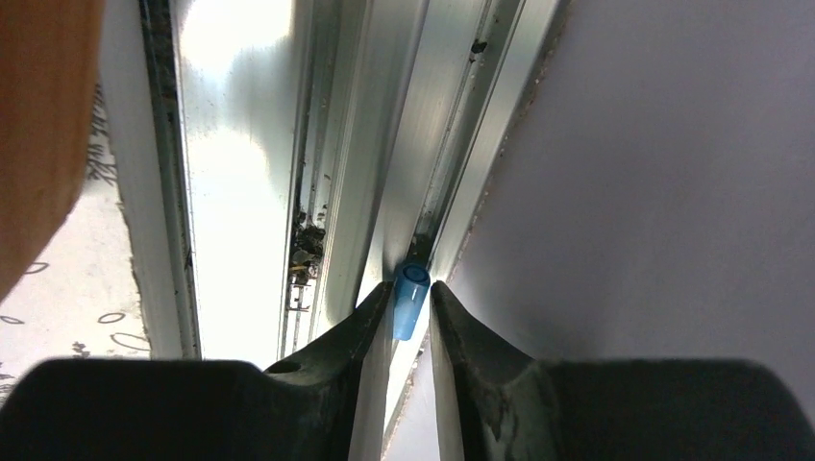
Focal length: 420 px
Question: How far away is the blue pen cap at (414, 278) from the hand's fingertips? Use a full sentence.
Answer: From the fingertips, the distance to the blue pen cap at (414, 278) comes to 0.2 in.

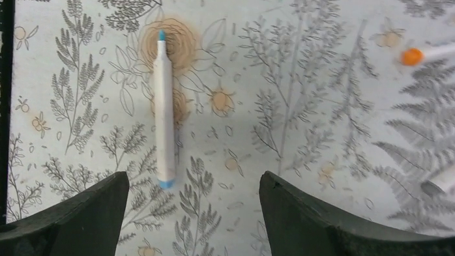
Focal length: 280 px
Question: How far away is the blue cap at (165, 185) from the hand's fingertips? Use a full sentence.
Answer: From the fingertips, the distance to the blue cap at (165, 185) comes to 2.5 in.

